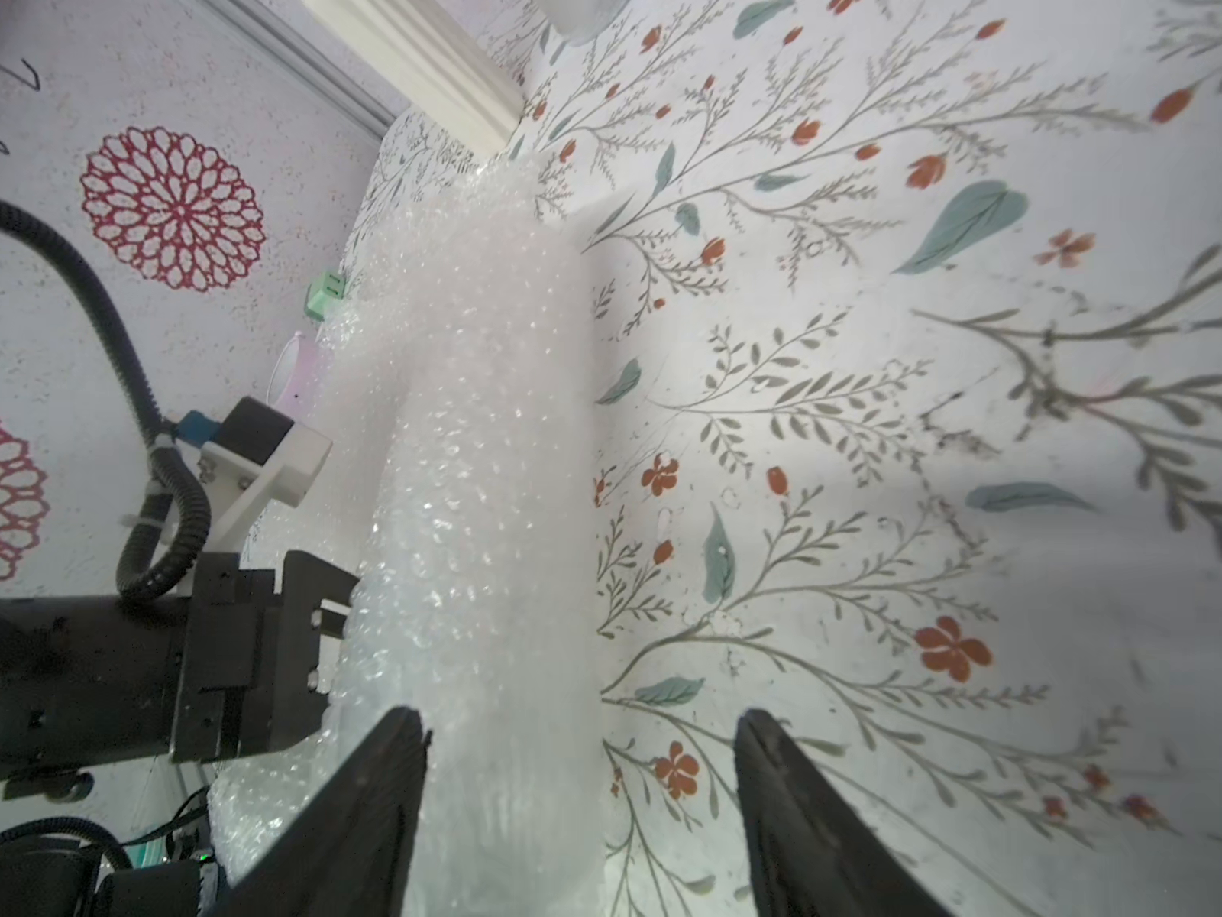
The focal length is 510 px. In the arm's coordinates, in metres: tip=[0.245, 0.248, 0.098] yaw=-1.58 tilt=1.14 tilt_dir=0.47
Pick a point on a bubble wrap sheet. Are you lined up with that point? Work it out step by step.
Bubble wrap sheet: pixel (448, 498)
Spot straight below the gripper: (786, 742)
Gap right in the picture ≈ -0.070 m
Gap up in the picture ≈ 0.066 m
Picture right, in the arm's axes = (cos(yaw), sin(yaw)) = (cos(-1.58), sin(-1.58)) = (-0.009, -1.000)
Picture up, in the arm's axes = (-sin(yaw), cos(yaw)) = (1.000, -0.009)
Move = gap right * picture right + gap up * picture up = -0.070 * (-0.009, -1.000) + 0.066 * (1.000, -0.009) = (0.067, 0.069) m
Target = tip + move = (0.245, 0.248) + (0.067, 0.069) = (0.312, 0.317) m
Length of the move = sqrt(0.067^2 + 0.069^2) = 0.096 m
Lined up (within 0.02 m)? 0.096 >= 0.02, so no
